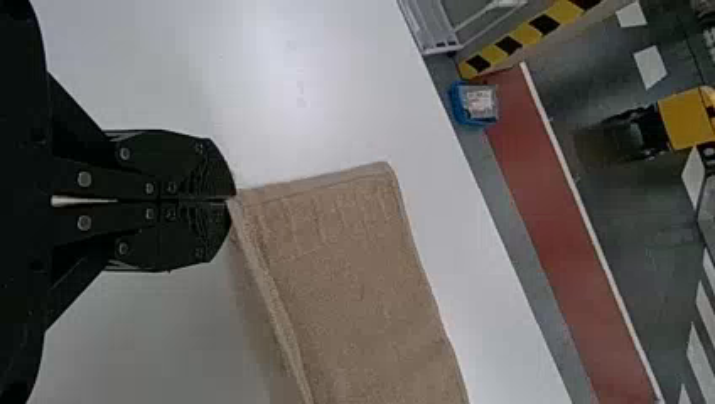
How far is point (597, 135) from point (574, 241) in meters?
1.46

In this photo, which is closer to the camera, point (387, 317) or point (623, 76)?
point (387, 317)

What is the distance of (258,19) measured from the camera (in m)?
0.38

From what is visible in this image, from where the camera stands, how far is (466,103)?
194.5 cm

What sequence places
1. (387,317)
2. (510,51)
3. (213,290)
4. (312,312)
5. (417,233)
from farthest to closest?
(510,51), (417,233), (387,317), (312,312), (213,290)

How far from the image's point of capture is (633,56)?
509.7 centimetres

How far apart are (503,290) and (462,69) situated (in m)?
1.87

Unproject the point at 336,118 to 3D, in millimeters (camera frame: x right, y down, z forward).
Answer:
(-24, -91, 407)

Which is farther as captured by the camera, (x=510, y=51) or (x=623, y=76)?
(x=623, y=76)

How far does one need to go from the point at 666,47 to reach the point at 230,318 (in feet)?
30.81

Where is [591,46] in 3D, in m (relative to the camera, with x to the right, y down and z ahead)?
(2.578, -1.708, 3.994)

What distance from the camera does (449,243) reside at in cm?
47.4

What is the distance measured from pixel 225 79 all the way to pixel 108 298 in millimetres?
206

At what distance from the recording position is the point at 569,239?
2.52 m

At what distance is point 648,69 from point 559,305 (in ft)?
17.25

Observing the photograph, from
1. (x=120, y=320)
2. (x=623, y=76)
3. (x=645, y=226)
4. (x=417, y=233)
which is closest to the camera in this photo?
(x=120, y=320)

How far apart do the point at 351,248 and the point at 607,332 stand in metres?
2.94

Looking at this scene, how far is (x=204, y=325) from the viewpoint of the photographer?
28.1 centimetres

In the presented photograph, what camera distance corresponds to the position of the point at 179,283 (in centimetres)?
27.7

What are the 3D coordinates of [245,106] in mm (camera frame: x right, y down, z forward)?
(-106, -88, 343)

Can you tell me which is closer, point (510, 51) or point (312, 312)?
point (312, 312)

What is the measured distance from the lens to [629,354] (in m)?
2.68

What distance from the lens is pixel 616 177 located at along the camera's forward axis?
346.5 cm
